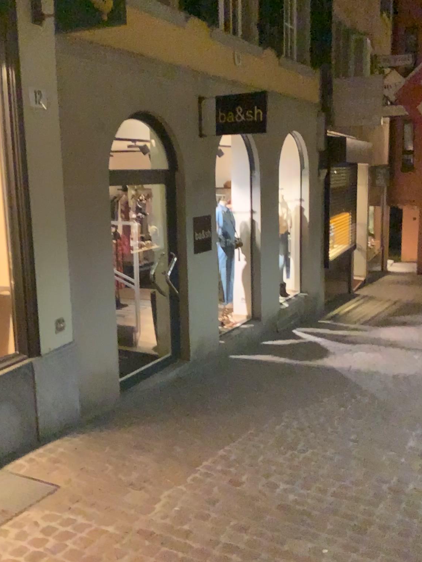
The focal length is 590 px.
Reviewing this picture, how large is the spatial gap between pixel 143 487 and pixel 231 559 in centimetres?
89

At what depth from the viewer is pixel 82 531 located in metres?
3.09

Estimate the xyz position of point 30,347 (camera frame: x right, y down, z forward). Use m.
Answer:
(-1.32, 0.48, 4.29)

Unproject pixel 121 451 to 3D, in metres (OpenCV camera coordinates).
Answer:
(-0.63, 1.19, 4.13)

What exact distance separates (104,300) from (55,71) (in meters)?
1.85

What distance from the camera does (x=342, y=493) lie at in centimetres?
362

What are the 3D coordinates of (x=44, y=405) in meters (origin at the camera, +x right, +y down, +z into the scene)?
(-1.24, 0.92, 4.35)

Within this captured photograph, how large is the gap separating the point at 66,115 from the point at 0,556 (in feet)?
10.0

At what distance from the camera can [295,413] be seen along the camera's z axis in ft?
16.3

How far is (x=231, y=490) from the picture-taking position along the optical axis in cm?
361

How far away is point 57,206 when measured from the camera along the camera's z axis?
4.37 metres

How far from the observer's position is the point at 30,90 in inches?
159

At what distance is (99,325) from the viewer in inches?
192

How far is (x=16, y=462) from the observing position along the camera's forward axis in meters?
3.92

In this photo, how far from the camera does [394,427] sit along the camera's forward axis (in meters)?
4.74
